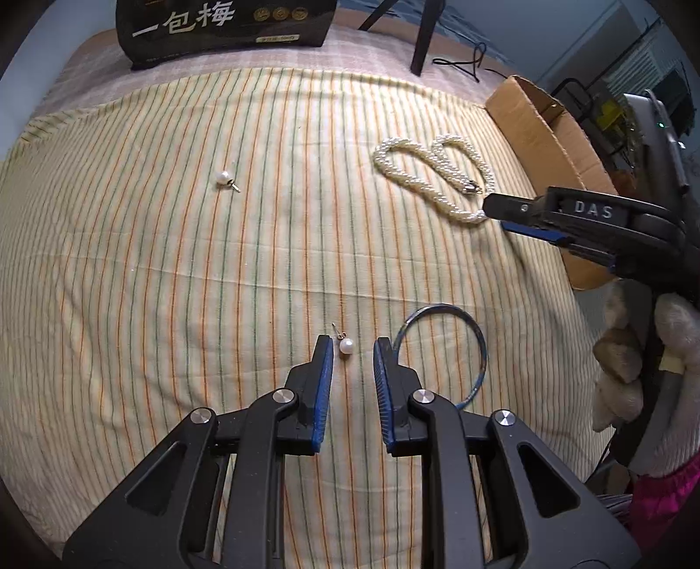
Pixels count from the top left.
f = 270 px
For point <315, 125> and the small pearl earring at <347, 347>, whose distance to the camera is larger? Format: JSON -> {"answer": "point <315, 125>"}
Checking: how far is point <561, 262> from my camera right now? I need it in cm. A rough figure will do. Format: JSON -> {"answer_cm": 22}
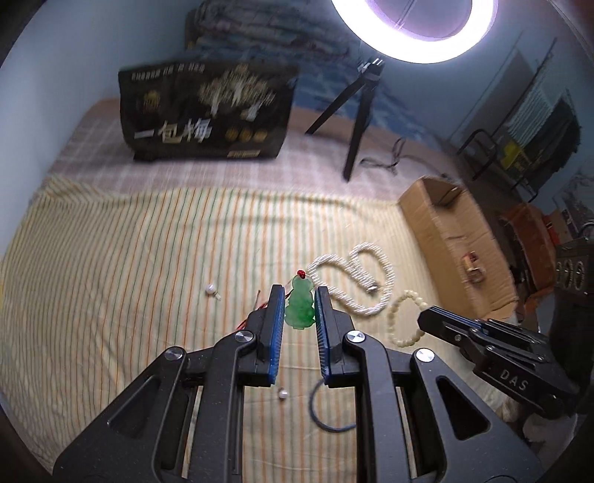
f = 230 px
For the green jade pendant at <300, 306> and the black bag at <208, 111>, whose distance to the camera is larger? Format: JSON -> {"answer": "black bag"}
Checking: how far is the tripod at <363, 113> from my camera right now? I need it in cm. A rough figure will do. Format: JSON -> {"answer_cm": 31}
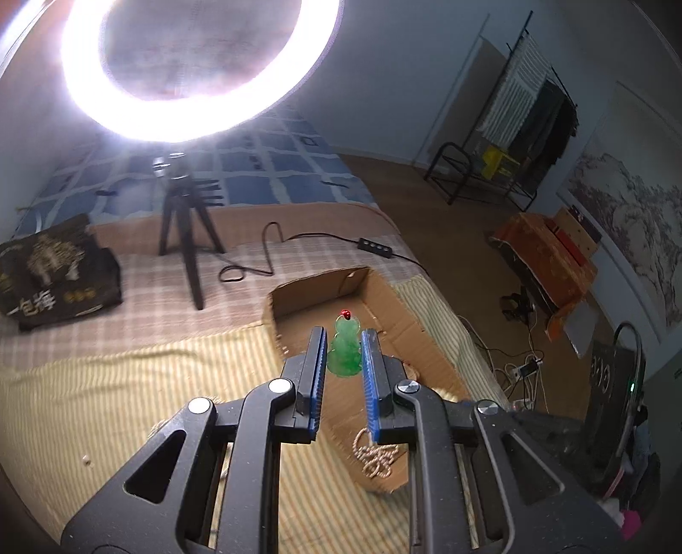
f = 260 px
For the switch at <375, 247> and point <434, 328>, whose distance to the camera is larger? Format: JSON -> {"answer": "switch at <375, 247>"}
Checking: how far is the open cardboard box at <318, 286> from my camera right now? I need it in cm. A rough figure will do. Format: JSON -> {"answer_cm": 35}
